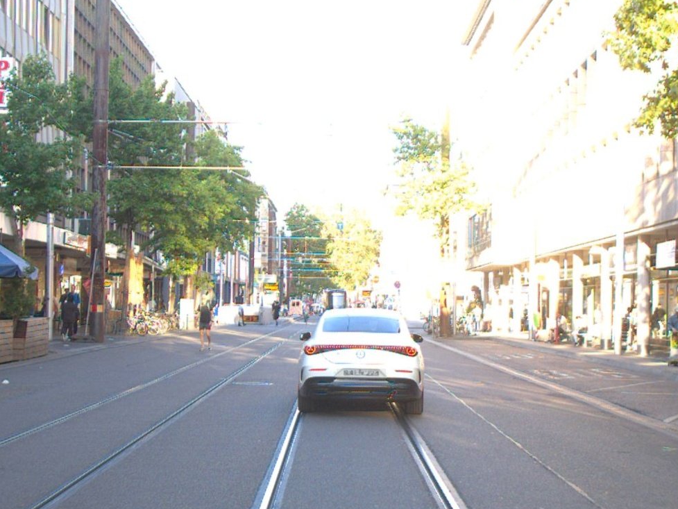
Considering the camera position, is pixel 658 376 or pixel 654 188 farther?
pixel 654 188

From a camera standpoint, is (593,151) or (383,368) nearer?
(383,368)

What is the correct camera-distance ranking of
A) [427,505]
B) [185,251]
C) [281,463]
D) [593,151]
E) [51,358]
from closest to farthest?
[427,505] < [281,463] < [51,358] < [593,151] < [185,251]

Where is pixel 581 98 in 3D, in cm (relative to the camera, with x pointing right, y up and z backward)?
(993, 606, -4614)

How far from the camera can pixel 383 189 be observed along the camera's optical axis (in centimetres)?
6056

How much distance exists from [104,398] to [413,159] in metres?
44.9

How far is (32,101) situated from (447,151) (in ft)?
100

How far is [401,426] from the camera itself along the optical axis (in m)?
14.3

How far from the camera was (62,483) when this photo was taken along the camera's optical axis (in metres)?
9.53

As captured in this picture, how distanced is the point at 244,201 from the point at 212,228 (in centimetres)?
264

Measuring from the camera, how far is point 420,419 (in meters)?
15.2

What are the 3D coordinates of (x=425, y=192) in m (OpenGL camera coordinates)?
(4.67, 3.20, -60.67)

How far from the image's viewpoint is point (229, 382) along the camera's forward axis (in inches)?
862

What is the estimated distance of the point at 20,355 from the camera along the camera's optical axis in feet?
90.5

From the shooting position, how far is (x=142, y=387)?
812 inches

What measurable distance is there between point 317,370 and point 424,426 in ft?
5.63

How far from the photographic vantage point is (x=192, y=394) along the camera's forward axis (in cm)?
1922

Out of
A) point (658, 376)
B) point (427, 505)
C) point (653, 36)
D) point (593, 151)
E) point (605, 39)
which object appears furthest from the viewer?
point (593, 151)

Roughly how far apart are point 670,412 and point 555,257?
35.1 m

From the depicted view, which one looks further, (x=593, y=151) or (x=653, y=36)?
(x=593, y=151)

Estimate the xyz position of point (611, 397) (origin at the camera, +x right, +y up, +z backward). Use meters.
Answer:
(5.11, -2.56, -20.96)

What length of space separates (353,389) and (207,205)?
1752 inches

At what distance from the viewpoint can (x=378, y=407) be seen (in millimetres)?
16816
